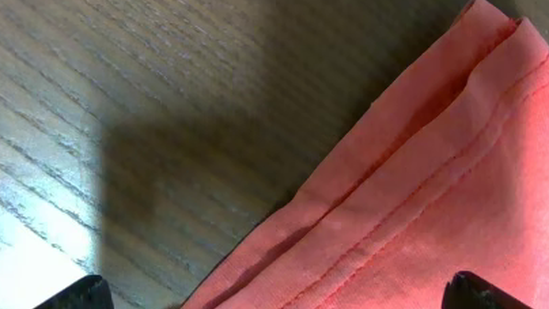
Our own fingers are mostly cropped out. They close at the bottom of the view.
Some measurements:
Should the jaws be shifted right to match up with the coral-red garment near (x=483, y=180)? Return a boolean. true
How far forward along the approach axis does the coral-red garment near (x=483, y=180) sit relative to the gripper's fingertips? 0.054 metres
